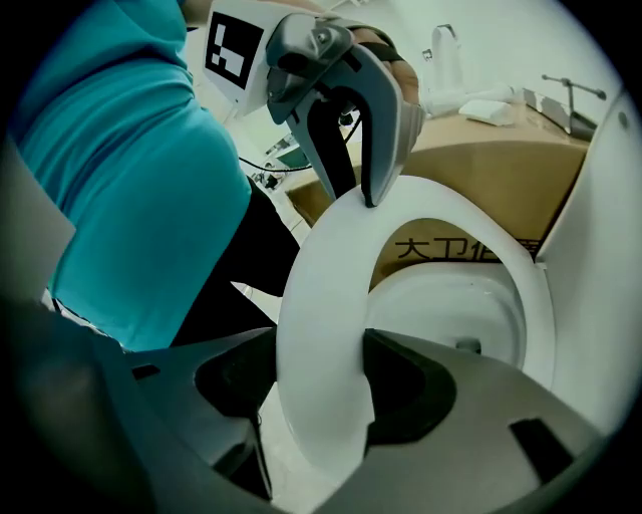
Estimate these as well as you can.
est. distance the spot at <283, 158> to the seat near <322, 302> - 385.3 cm
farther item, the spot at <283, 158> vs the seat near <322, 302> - the spot at <283, 158>
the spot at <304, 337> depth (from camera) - 8.2 cm
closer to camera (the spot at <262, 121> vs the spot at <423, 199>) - the spot at <423, 199>
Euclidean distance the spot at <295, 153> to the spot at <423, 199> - 345.2 cm
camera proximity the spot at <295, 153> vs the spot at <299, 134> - the spot at <299, 134>
